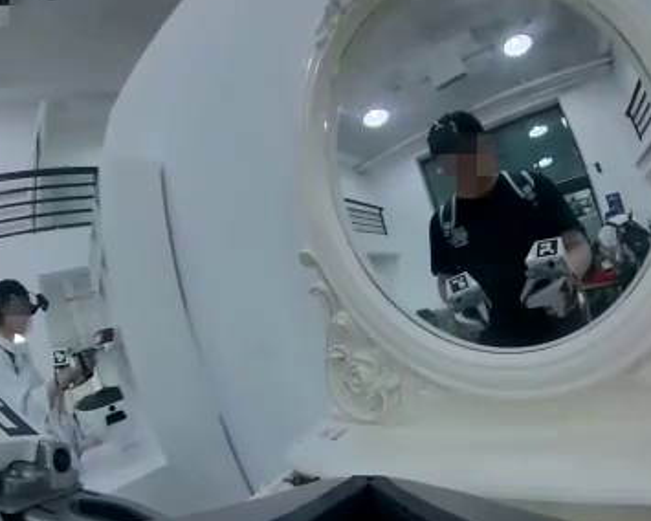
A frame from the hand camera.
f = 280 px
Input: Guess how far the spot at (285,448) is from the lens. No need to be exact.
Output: 26 in or so.
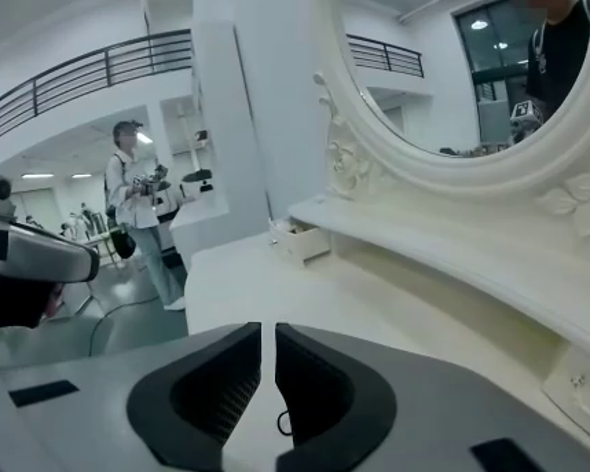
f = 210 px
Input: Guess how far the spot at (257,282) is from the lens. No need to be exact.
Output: 16 in or so.
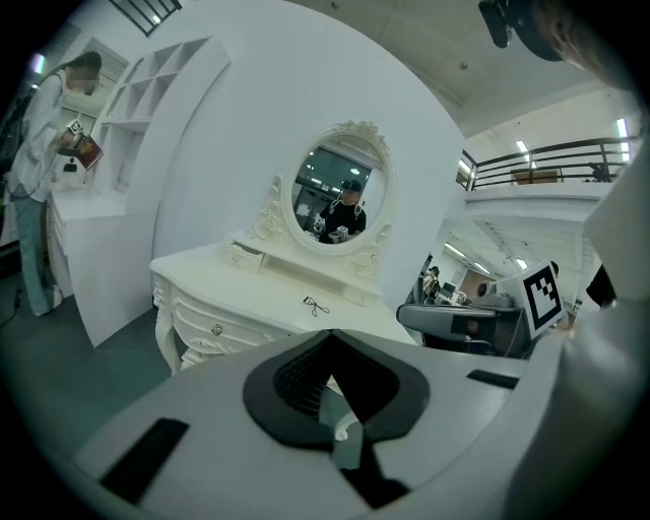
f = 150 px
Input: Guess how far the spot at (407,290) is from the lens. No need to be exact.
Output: 35 in or so.
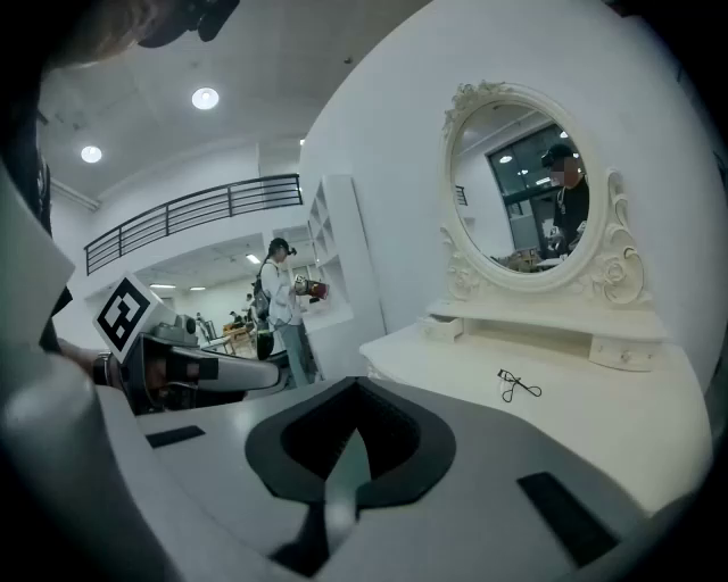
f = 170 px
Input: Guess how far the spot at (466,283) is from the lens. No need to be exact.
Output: 24 in or so.
